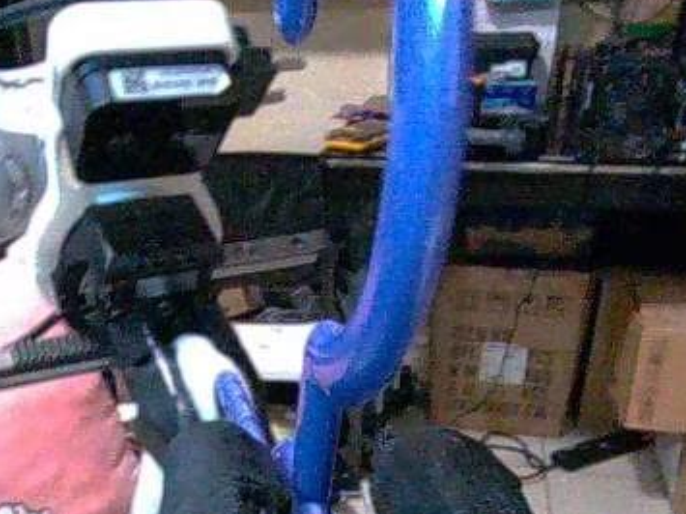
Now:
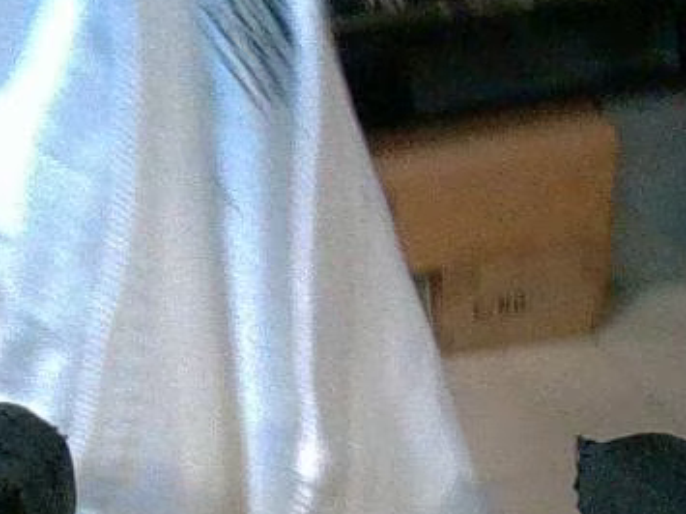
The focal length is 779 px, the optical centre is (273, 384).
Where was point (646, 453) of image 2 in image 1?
on the gripper
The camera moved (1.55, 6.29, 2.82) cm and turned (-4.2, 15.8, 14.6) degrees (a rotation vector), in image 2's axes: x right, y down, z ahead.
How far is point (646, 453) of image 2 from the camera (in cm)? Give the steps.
Same point in image 1: it moves with the camera, so can't triangulate
Depth ≈ 9.1 cm
